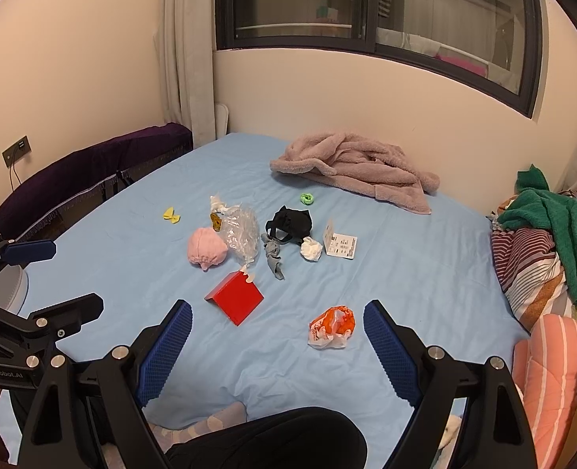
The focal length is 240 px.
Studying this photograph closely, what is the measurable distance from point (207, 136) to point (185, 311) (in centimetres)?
135.5

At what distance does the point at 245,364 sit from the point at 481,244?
2.747ft

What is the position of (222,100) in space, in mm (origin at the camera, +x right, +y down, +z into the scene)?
(-368, -770, 1216)

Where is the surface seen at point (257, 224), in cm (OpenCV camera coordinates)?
(-8.2, -2.6, 63.7)

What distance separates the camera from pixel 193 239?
21.56 inches

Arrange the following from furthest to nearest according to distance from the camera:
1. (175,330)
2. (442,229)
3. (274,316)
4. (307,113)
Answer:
(307,113)
(442,229)
(274,316)
(175,330)

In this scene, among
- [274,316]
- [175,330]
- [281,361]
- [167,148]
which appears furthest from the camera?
[167,148]

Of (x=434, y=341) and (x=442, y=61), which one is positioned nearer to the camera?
(x=434, y=341)

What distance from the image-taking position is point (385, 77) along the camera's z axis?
76.1 cm

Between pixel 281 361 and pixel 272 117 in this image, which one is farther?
pixel 272 117

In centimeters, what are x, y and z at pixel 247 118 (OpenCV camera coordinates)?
(-22.0, -64.0, 122.2)

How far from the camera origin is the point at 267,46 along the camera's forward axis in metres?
0.968

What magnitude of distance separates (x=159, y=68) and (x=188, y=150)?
593mm

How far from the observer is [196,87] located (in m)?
1.045

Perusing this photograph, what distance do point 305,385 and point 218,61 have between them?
1.469m

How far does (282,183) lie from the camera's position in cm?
85.5

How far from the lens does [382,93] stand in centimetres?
80.7

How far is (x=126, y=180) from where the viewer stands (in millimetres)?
1005

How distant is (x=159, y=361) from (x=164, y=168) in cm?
107.0

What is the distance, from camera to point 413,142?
2.800 ft

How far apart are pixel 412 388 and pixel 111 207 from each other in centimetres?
99.8

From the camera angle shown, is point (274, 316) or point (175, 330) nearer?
point (175, 330)

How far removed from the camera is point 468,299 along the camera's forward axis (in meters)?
0.508
